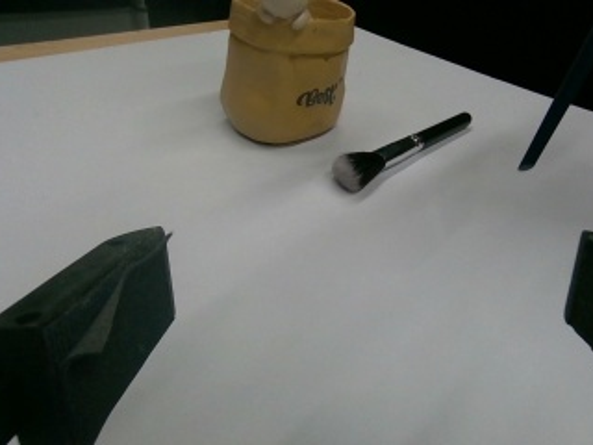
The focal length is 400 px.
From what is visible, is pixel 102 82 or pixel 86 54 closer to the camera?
pixel 102 82

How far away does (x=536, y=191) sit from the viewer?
0.256 meters

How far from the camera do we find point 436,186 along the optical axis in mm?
251

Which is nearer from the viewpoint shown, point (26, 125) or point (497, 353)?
point (497, 353)

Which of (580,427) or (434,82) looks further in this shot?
(434,82)

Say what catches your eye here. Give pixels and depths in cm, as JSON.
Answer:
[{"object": "pouch", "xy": [284, 76], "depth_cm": 23.6}, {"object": "handle", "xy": [430, 130], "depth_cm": 28.0}]

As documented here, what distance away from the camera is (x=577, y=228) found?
0.229 metres

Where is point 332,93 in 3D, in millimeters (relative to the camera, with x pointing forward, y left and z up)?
(261, -24, 84)

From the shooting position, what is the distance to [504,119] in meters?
0.340

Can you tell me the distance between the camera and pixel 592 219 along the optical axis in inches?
9.36

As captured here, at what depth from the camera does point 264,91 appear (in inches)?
9.58

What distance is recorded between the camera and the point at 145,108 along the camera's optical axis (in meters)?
0.295

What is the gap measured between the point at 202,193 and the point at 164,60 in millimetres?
209

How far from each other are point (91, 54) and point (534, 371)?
402 mm

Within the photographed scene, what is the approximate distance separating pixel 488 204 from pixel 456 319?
0.099 m

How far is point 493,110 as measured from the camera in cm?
35.4

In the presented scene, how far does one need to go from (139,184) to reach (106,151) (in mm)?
42

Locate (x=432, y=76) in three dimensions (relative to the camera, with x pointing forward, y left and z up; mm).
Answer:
(403, -140, 150)
